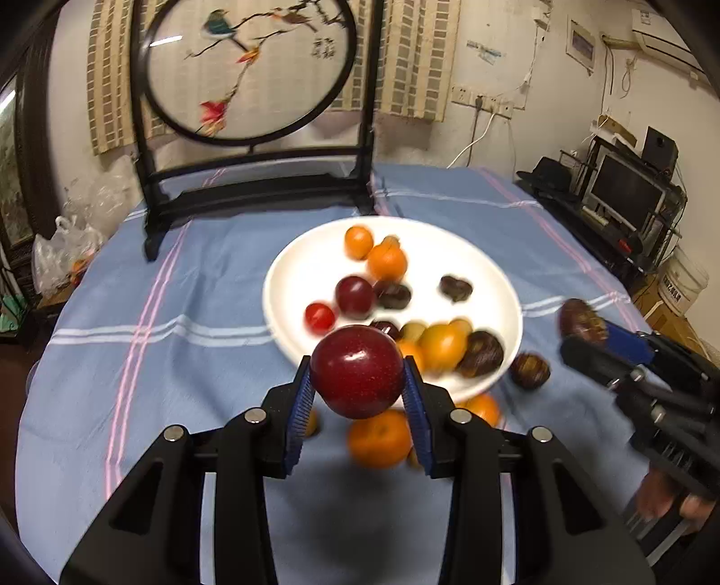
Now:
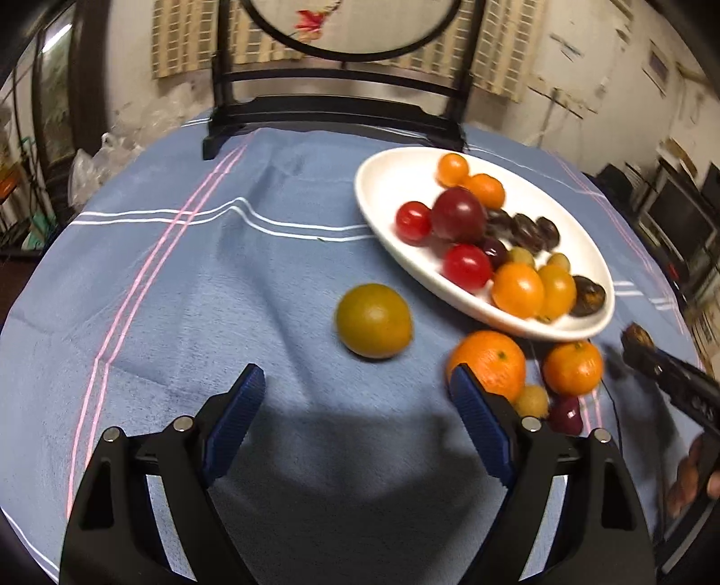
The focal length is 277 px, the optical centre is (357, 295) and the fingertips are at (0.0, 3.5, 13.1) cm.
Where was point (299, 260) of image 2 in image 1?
[234, 366]
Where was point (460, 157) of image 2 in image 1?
[363, 227]
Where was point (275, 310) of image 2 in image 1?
[222, 414]
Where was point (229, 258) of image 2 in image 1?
[182, 374]
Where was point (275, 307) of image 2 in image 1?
[221, 412]
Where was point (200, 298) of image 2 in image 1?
[169, 411]
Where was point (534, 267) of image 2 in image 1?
[421, 341]
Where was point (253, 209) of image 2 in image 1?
[193, 322]
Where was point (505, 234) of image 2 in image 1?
[404, 304]
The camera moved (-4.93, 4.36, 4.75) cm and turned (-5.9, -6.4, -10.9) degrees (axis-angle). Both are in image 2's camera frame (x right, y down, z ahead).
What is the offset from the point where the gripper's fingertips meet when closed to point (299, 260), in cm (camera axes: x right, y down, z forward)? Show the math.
In image 1: (234, 366)
Lens distortion: too large to triangulate
Depth by eye ≈ 18.3 cm
Right of the camera = (x − centre x) × depth / focal length = (299 − 357) × 18.3 / 277 = -3.8 cm
Down from the camera = (y − centre y) × depth / focal length = (260 − 295) × 18.3 / 277 = -2.3 cm
From the fingertips = (right, down, depth) − fingertips = (-3.8, -2.3, 18.3) − (0.0, 3.5, 13.1) = (-3.8, -5.8, 5.2) cm
If I closed now, would that point be between the fingertips? no
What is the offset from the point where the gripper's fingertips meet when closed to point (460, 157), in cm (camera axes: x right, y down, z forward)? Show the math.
In image 1: (363, 227)
Lens distortion: too large to triangulate
Depth by eye ≈ 25.2 cm
Right of the camera ≈ 10.9 cm
Down from the camera ≈ -14.6 cm
From the fingertips = (right, down, depth) − fingertips = (10.9, -14.6, 25.2) − (0.0, 3.5, 13.1) = (10.9, -18.1, 12.1) cm
If I closed now, would that point be between the fingertips? no
